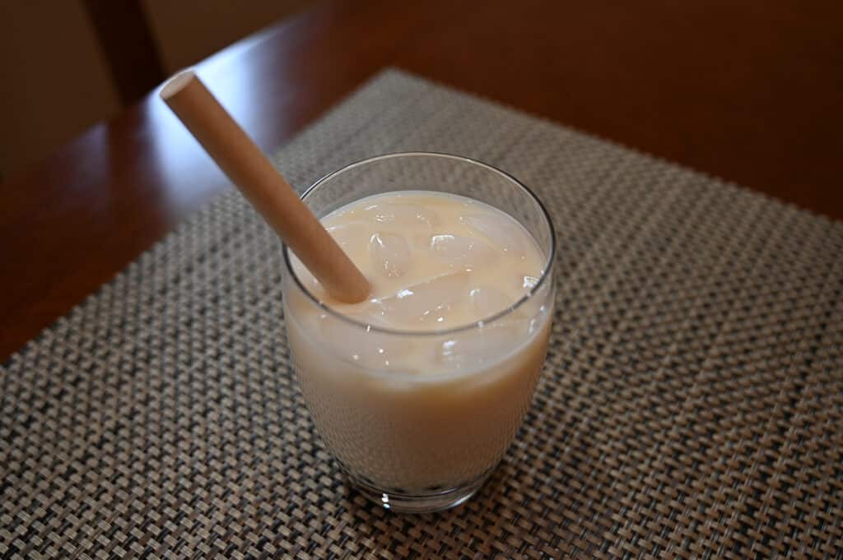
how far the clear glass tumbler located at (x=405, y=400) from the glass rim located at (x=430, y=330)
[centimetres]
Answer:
2.3 centimetres
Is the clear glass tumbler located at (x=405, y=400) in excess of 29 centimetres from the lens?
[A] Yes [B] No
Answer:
[A]
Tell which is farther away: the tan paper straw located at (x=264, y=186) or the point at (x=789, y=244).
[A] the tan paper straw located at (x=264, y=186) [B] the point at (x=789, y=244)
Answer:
[B]
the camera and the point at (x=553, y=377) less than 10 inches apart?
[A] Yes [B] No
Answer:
[B]
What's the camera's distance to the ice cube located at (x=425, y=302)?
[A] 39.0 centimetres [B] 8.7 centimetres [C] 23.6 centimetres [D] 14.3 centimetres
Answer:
[A]
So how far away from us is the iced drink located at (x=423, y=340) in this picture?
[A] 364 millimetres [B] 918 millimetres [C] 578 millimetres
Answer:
[A]
